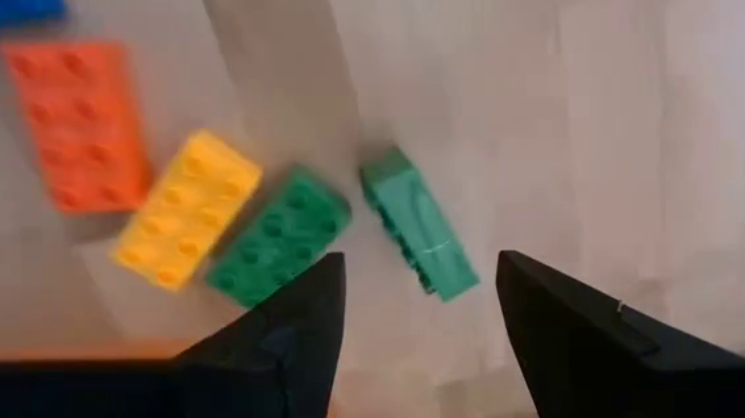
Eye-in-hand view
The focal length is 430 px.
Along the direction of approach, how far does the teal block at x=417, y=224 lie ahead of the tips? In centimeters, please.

6.4

